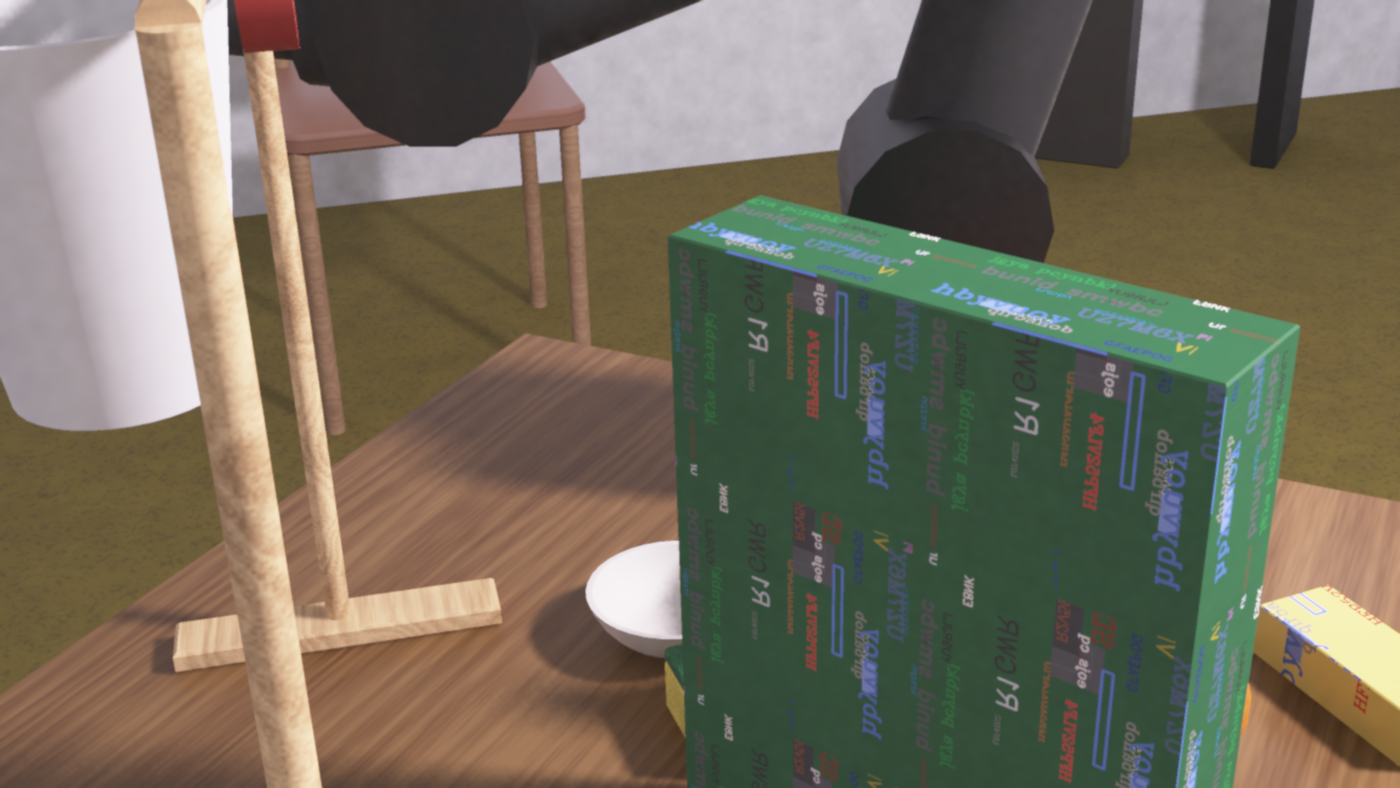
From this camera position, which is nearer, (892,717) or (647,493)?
(892,717)

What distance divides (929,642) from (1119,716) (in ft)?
0.228

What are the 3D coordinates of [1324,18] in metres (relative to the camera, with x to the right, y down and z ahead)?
(1.451, -0.872, 3.846)

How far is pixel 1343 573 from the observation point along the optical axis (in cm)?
86.6

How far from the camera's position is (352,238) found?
321.9cm

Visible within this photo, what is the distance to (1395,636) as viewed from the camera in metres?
0.765

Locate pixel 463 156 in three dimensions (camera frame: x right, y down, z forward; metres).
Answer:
(-0.489, -0.491, 3.425)

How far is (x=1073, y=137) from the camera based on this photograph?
3497 millimetres

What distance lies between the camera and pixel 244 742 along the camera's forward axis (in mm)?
761

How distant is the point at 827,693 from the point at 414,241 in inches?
106.09

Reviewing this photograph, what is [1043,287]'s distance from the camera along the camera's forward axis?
1.698ft

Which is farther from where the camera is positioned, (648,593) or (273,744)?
(648,593)

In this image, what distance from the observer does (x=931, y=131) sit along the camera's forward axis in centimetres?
81.5

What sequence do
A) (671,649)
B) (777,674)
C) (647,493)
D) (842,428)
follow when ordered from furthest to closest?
(647,493) → (671,649) → (777,674) → (842,428)

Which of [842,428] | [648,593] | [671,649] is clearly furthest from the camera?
[648,593]

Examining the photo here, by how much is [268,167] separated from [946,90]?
0.334 meters

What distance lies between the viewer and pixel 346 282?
3.012 metres

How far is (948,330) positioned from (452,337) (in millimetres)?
2324

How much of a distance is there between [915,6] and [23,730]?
10.029 ft

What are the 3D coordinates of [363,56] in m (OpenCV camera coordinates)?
(-0.163, -0.163, 0.801)

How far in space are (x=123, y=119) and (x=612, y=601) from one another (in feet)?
1.649

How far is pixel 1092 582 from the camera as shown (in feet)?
1.656

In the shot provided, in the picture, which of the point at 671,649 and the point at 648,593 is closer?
the point at 671,649
